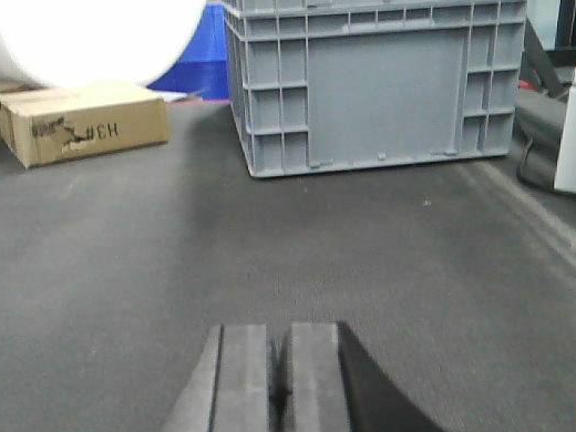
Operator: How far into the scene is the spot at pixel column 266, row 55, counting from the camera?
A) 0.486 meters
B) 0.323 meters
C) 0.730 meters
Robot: C)
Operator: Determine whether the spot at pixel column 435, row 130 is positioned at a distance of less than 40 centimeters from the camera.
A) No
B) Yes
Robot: A)
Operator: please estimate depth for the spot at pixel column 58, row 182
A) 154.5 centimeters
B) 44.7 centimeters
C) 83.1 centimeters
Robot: C)
